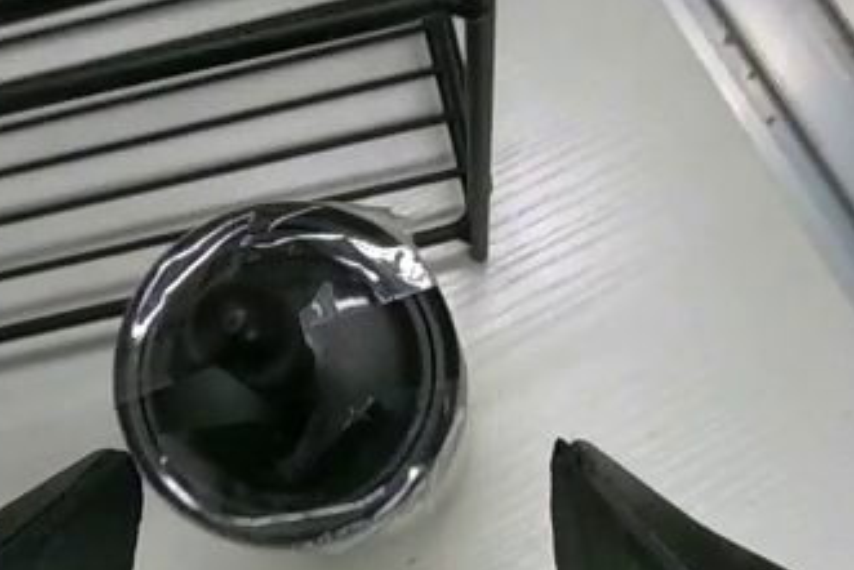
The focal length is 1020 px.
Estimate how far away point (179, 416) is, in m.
0.174
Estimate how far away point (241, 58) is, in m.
0.159
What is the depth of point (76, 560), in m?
0.118
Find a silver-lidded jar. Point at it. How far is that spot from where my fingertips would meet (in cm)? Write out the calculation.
Where the fingertips would meet: at (343, 466), depth ≈ 14.9 cm
Silver-lidded jar: at (290, 367), depth ≈ 16.4 cm
Ahead = object depth - fingertip depth = 16.4 - 14.9 = 1.5 cm
Right of the fingertips ≈ -0.9 cm
Down from the fingertips ≈ -1.4 cm
Distance = sqrt(ahead^2 + right^2 + down^2) = sqrt(1.5^2 + (-0.9)^2 + (-1.4)^2) = 2.2 cm
